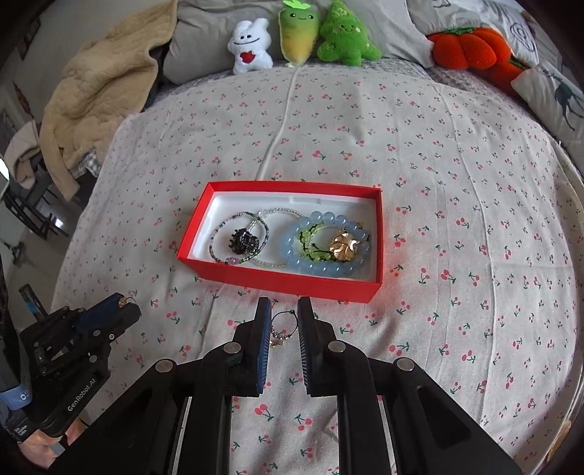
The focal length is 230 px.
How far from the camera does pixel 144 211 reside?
31.5 cm

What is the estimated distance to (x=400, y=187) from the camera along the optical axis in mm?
242

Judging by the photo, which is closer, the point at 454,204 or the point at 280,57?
the point at 454,204

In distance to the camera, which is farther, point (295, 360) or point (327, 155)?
point (327, 155)

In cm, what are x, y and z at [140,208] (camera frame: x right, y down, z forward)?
(-24.9, -6.7, 32.3)

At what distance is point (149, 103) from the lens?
63.5cm

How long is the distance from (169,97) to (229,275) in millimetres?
567

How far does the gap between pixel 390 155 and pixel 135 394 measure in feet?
1.11

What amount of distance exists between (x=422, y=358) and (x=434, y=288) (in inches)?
2.76

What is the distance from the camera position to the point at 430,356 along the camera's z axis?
0.15 m

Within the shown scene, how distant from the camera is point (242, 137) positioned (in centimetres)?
34.5

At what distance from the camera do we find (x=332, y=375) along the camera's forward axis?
6.5cm

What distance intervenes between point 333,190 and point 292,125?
0.20 m

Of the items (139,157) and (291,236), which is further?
(139,157)

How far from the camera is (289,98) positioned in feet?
1.14

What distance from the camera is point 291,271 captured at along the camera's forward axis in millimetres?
188

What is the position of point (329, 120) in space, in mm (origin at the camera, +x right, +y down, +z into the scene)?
(70, -203, 317)
